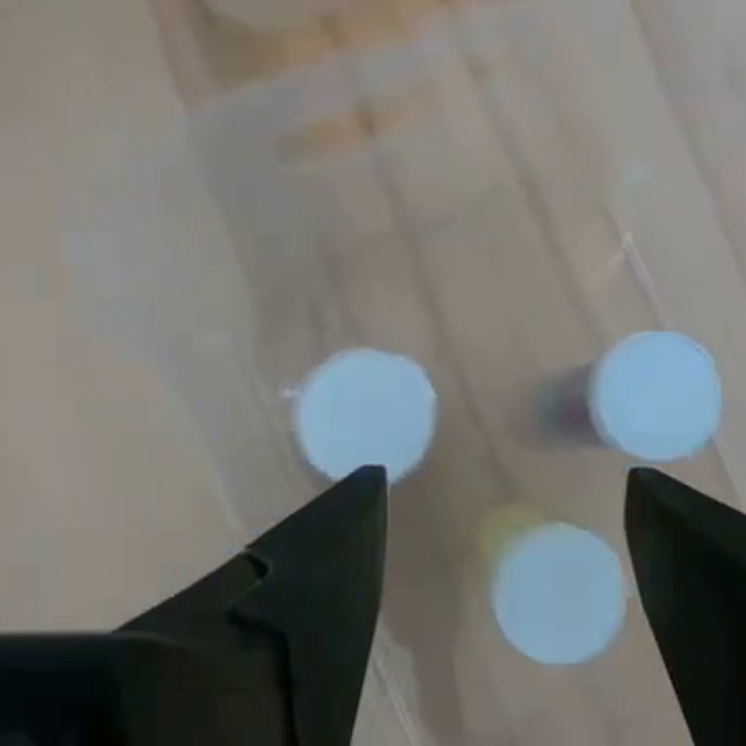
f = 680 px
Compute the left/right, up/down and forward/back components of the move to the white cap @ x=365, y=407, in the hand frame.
1.0 inches left; 0.2 inches up; 0.9 inches forward
